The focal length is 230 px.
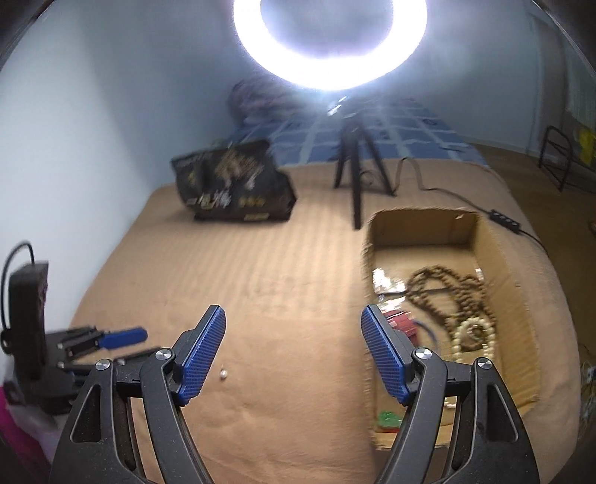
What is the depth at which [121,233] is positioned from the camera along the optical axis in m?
0.521

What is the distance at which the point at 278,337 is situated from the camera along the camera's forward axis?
10.03 inches

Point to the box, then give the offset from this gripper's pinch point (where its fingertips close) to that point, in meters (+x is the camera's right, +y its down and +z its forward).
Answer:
[421,223], offset (0.170, -0.069, 0.143)

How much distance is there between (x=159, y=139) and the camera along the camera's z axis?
0.622 metres

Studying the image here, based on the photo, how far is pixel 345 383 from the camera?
0.659ft

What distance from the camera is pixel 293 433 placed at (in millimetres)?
172

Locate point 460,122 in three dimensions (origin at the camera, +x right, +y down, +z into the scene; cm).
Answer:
(119.7, -89.7, 113.3)

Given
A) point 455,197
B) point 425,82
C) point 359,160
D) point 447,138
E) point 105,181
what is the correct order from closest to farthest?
1. point 359,160
2. point 455,197
3. point 105,181
4. point 447,138
5. point 425,82

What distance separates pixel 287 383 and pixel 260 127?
1.056 m

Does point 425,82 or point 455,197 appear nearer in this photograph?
point 455,197

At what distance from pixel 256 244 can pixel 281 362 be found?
0.205 meters

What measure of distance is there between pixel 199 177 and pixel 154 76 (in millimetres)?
560

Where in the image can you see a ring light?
(331, 40)

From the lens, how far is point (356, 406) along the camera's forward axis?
180 millimetres

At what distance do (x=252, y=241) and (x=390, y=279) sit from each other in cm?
23.1

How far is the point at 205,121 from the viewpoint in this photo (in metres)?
0.840

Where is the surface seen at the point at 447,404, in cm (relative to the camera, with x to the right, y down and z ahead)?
(15.1, 15.4, 14.5)

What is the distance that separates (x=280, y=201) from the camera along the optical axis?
0.378 m

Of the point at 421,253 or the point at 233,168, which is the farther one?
the point at 233,168
